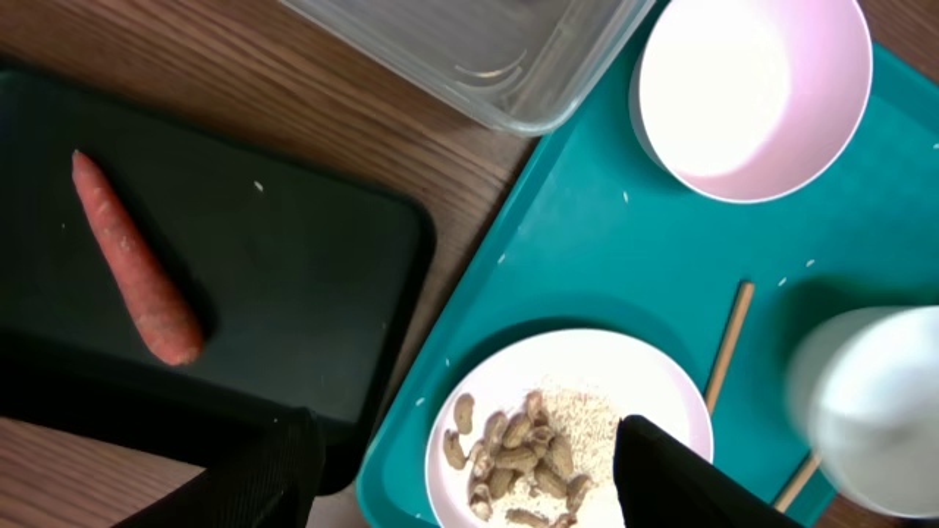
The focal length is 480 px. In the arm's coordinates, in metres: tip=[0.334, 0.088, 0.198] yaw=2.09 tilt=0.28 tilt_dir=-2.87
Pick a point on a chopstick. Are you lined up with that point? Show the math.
Chopstick: pixel (744, 292)
Going straight down, the gripper lands at: (446, 260)
Offset right in the image ≈ 0.191 m
Offset up in the image ≈ -0.019 m
Image right, in the arm's axes = (cos(yaw), sin(yaw)) = (cos(2.09), sin(2.09)) = (-0.496, 0.868)
Image up, in the arm's axes = (-sin(yaw), cos(yaw)) = (-0.868, -0.496)
Move = offset right · image right + offset up · image up = 0.191 · (-0.496, 0.868) + (-0.019) · (-0.868, -0.496) = (-0.078, 0.175) m
Goal = tip + move = (0.334, 0.088) + (-0.078, 0.175) = (0.256, 0.263) m
Length of the move = √((-0.078)² + 0.175²) = 0.192 m
Lined up (within 0.02 m)? 0.192 ≥ 0.02, so no
